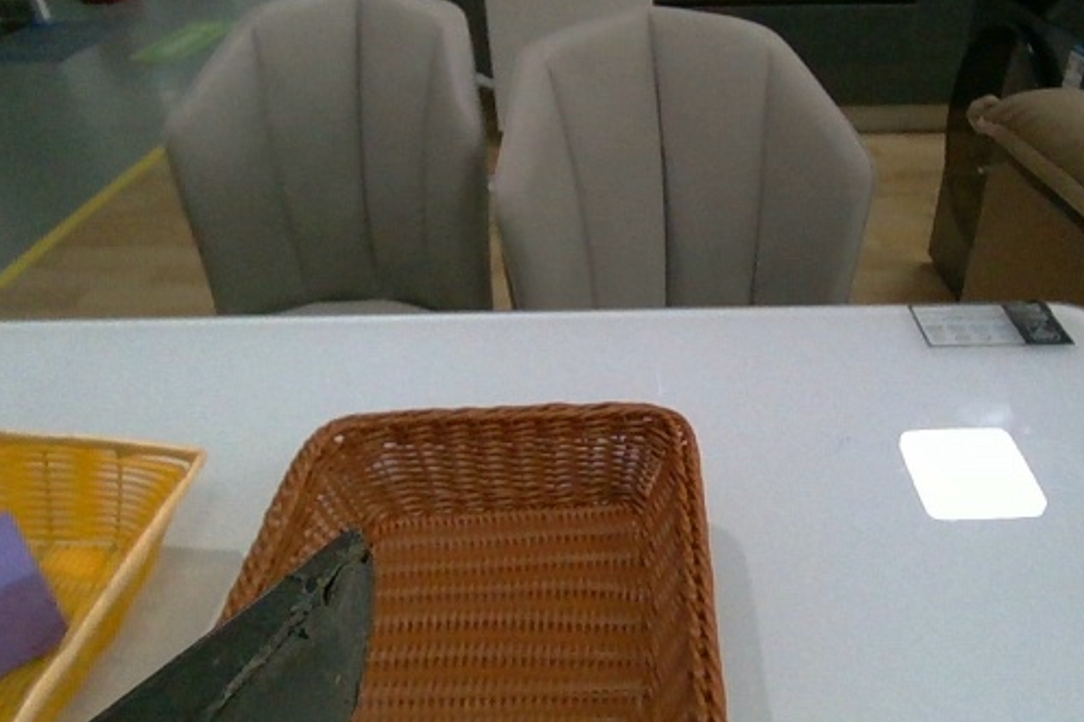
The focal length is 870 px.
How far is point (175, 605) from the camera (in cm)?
50.8
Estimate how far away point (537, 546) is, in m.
0.53
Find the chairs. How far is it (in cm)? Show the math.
Pixel: (683, 162)
Edges: (499, 162), (865, 152)
Span in the image = √((865 − 499)² + (162 − 152)²) = 366 px
Physical span ≈ 42.9 cm
Depth = focal length × physical span ÷ span in the image = 870 × 42.9 ÷ 366 = 102.0 cm
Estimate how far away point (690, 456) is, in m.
0.52
